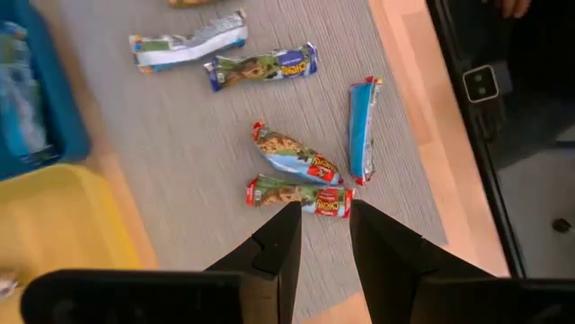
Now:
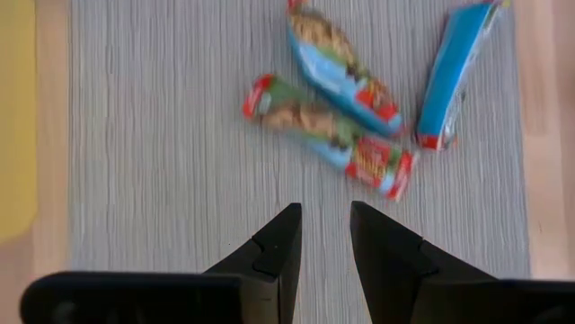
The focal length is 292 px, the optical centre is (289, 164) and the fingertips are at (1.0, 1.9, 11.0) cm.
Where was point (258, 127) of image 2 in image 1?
[258, 209]
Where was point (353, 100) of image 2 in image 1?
[307, 174]
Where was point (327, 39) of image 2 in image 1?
[281, 145]
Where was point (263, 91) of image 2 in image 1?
[254, 188]
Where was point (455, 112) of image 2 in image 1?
[369, 155]
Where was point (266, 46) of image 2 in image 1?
[246, 156]
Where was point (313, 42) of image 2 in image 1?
[273, 150]
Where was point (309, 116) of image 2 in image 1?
[285, 194]
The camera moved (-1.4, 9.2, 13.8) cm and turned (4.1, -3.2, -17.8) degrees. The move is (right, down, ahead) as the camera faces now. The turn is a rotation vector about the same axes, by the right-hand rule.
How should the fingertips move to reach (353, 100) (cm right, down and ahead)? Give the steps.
Match in image 1: (307, 174)
Lens distortion: small
Corrected for the turn = (307, 174) rotated by (-4.1, 3.2, 17.8) degrees = (316, 202)
Shift in y = 202 − 100 = 102 px
Pixels from centre = 202 − 164 = 38 px
Depth = (focal length × move down − pixels from centre × move ahead) / shift = (292 × 9.2 − 38 × 13.8) / 102 = (2686.4 − 524.4) / 102 = 2162 / 102 = 21.2 cm
Right of the camera = (x − centre x) × depth / focal length = (353 − 289) × 21.2 / 292 = 4.6 cm
Down from the camera = (y − centre y) × depth / focal length = (100 − 164) × 21.2 / 292 = -4.6 cm
Offset = (right, down, depth) − fingertips = (4.6, -4.6, 21.2) − (1.0, 1.9, 11.0) = (3.6, -6.5, 10.2) cm
Between the fingers? no
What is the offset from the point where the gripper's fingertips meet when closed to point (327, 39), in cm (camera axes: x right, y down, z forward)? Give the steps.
Match in image 1: (281, 145)
Lens distortion: small
Corrected for the turn = (281, 145) rotated by (-4.1, 3.2, 17.8) degrees = (300, 167)
Shift in y = 167 − 39 = 128 px
Pixels from centre = 167 − 164 = 3 px
Depth = (focal length × move down − pixels from centre × move ahead) / shift = (292 × 9.2 − 3 × 13.8) / 128 = (2686.4 − 41.4) / 128 = 2645 / 128 = 20.7 cm
Right of the camera = (x − centre x) × depth / focal length = (327 − 289) × 20.7 / 292 = 2.7 cm
Down from the camera = (y − centre y) × depth / focal length = (39 − 164) × 20.7 / 292 = -8.9 cm
Offset = (right, down, depth) − fingertips = (2.7, -8.9, 20.7) − (1.0, 1.9, 11.0) = (1.7, -10.8, 9.7) cm
Between the fingers? no
